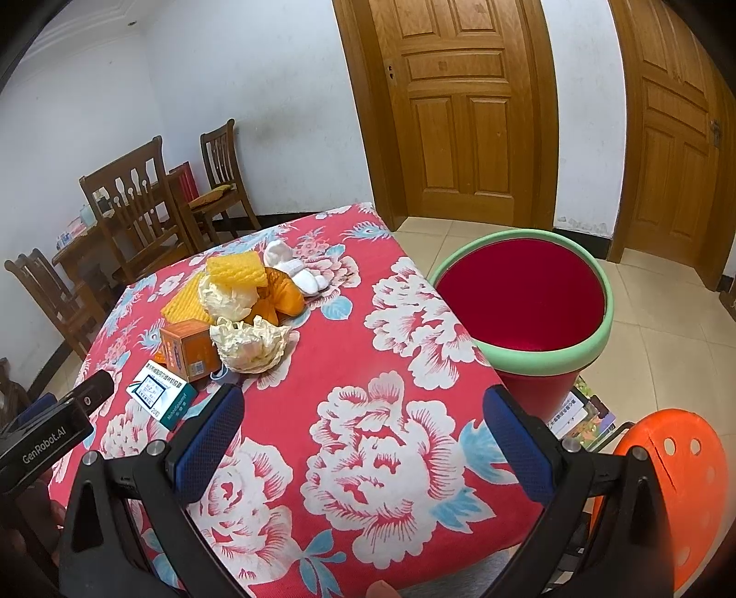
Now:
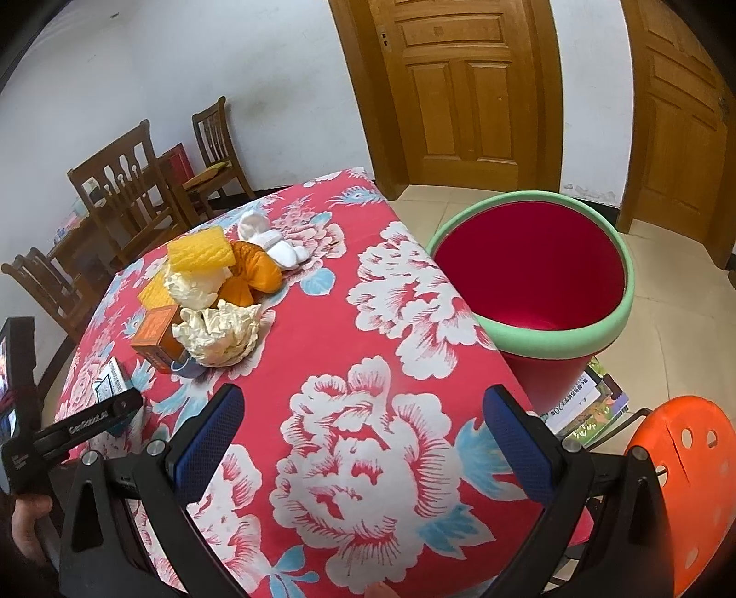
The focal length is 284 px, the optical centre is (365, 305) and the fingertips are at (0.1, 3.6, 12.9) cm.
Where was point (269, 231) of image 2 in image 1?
[293, 260]
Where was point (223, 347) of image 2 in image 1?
[250, 356]
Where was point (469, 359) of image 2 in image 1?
[468, 374]
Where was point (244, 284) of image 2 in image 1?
[270, 306]
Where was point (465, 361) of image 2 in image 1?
[465, 375]
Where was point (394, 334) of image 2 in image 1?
[406, 353]
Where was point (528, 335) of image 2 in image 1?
[520, 356]
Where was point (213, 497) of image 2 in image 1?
[244, 493]
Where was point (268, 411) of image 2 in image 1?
[298, 415]
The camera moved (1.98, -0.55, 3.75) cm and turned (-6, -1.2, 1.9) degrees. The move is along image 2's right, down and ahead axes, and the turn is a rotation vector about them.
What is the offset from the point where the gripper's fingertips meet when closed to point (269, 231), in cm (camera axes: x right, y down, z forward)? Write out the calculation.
Same point in image 1: (293, 260)
Lens distortion: too large to triangulate
Depth ≈ 27.1 cm
Right of the camera ≈ -9.7 cm
Down from the camera ≈ -7.6 cm
Offset = (right, down, depth) - fingertips = (-9.7, -7.6, 27.1) - (0.1, 3.6, 12.9) = (-9.8, -11.2, 14.2) cm
Between the fingers? no
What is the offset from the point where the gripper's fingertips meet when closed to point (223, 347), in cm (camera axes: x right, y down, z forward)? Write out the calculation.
Same point in image 1: (250, 356)
Lens distortion: too large to triangulate
Depth ≈ 18.9 cm
Right of the camera ≈ -10.5 cm
Down from the camera ≈ 3.1 cm
Offset = (right, down, depth) - fingertips = (-10.5, 3.1, 18.9) - (0.1, 3.6, 12.9) = (-10.6, -0.5, 6.0) cm
Between the fingers? no
